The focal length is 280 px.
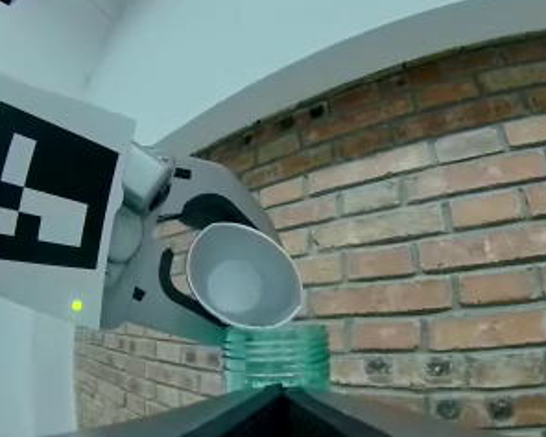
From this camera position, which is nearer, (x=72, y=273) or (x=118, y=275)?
(x=72, y=273)

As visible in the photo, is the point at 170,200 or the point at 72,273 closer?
the point at 72,273

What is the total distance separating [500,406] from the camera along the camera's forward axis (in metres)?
0.258

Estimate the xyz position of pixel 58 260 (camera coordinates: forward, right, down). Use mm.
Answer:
(89, -81, 14)

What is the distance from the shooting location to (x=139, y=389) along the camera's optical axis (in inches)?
26.60

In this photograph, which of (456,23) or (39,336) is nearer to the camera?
(456,23)

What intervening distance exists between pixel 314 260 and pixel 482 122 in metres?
0.376

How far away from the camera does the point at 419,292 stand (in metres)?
0.374

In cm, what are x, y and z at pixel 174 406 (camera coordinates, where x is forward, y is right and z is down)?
(58.2, -25.2, 46.2)

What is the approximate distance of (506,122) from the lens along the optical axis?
364 mm

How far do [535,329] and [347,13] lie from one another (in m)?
0.574

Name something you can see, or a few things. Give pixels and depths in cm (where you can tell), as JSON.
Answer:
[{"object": "cup", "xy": [244, 277], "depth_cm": 19.2}, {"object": "green glass jar", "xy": [275, 351]}]

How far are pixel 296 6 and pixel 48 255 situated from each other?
2.101ft

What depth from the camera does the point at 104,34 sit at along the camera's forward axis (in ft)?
5.180

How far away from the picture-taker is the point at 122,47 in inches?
47.68

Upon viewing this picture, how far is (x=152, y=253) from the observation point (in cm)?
14.8

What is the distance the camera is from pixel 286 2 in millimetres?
538

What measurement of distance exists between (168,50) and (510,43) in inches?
35.63
